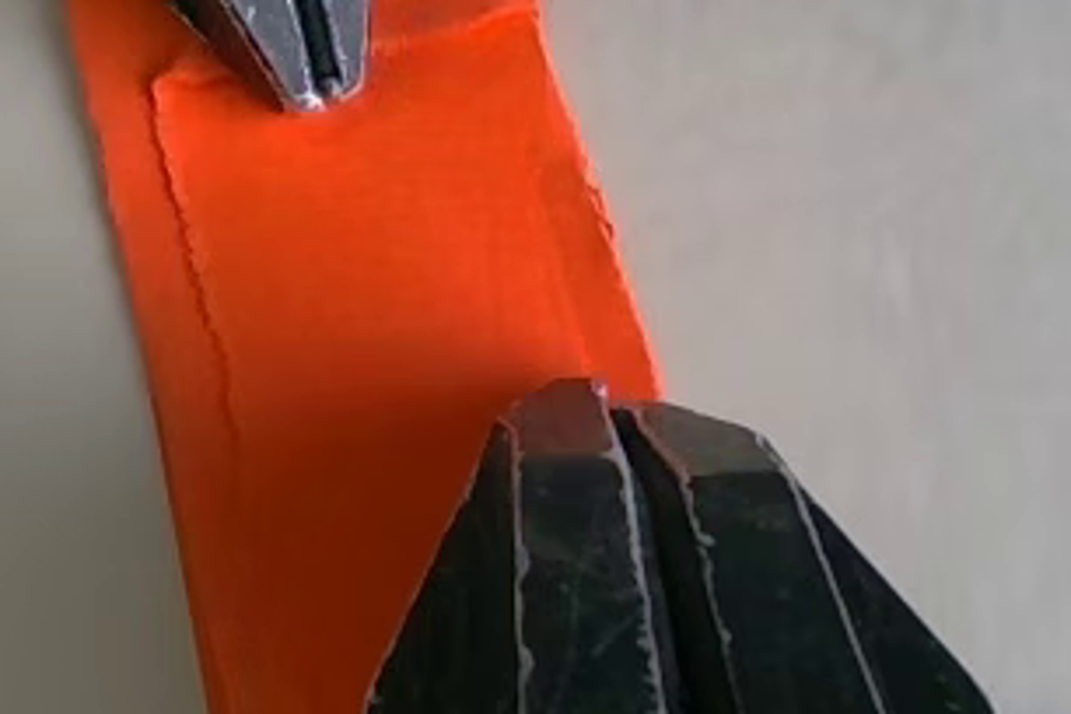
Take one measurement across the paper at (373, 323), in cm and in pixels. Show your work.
Physical size ≈ 3.8 cm
Edge pixels: (144, 370), (624, 273)
Size in the image = √((624 - 144)² + (370 - 273)²) = 490 px
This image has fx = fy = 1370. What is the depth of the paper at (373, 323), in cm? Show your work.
Depth = focal length × physical size / size in the image = 1370 × 3.8 / 490 = 10.6 cm
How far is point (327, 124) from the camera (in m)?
0.11
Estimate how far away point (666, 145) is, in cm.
11.4
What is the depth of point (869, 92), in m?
0.12
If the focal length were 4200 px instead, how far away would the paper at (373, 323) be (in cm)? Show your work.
Depth = focal length × physical size / size in the image = 4200 × 3.8 / 490 = 32.6 cm
